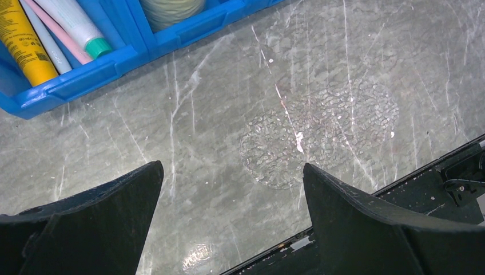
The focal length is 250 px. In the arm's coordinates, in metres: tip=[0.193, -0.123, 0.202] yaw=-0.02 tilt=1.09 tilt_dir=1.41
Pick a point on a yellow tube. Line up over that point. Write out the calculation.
Yellow tube: pixel (19, 38)
Spot straight below the gripper: (199, 177)
Error right in the picture ≈ -0.213 m
Error up in the picture ≈ 0.151 m
Picture right, in the arm's axes = (cos(yaw), sin(yaw)) = (cos(-0.02), sin(-0.02)) = (1.000, -0.020)
Picture up, in the arm's axes = (-sin(yaw), cos(yaw)) = (0.020, 1.000)
Move = error right × picture right + error up × picture up = -0.213 × (1.000, -0.020) + 0.151 × (0.020, 1.000) = (-0.210, 0.155) m
Goal = tip + move = (0.193, -0.123) + (-0.210, 0.155) = (-0.017, 0.032) m
Length of the move = √((-0.210)² + 0.155²) = 0.261 m
Already lined up (within 0.02 m)? 0.261 ≥ 0.02, so no
